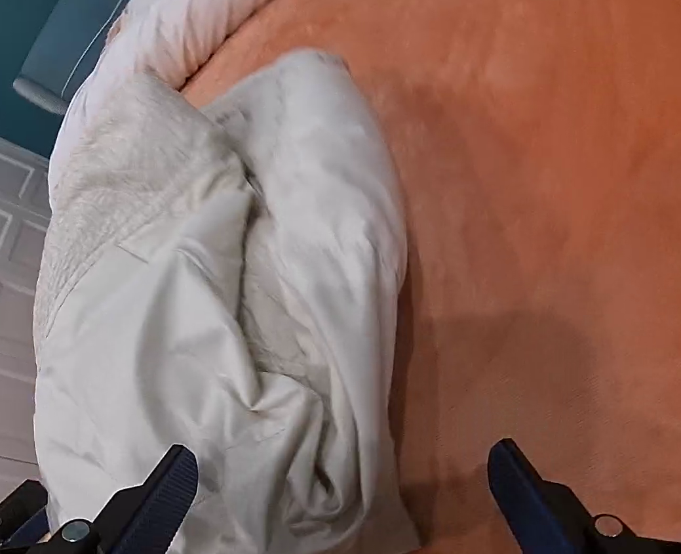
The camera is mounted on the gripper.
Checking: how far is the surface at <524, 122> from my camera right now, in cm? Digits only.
18.3
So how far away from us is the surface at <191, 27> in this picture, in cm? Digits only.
67.2
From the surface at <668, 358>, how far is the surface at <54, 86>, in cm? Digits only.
212.6
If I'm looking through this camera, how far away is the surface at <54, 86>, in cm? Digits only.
135.5
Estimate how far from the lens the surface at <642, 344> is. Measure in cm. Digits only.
11.1
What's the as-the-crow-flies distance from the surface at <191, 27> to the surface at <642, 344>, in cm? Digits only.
88.1
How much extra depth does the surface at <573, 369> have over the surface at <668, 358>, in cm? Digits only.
2.4
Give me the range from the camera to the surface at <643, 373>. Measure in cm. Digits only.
10.7
